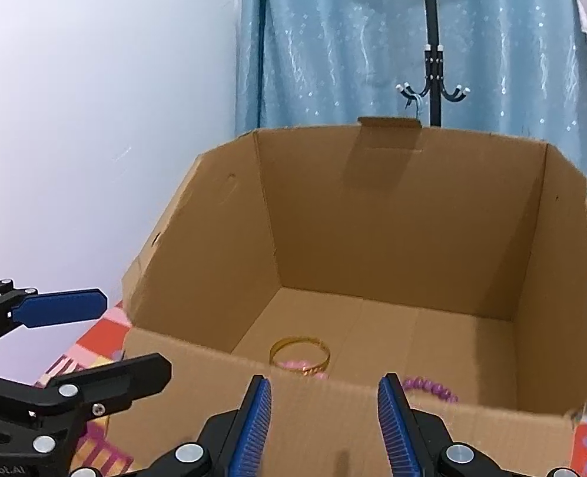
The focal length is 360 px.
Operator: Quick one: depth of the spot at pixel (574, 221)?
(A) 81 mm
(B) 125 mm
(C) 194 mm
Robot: C
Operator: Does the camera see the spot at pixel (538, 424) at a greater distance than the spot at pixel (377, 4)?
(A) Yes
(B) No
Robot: B
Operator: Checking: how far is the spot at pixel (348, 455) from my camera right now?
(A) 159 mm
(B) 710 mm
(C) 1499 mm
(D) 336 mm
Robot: A
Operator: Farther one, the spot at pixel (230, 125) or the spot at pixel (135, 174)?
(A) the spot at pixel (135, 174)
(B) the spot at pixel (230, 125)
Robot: B
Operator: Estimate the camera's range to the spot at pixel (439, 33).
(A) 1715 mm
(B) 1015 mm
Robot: B
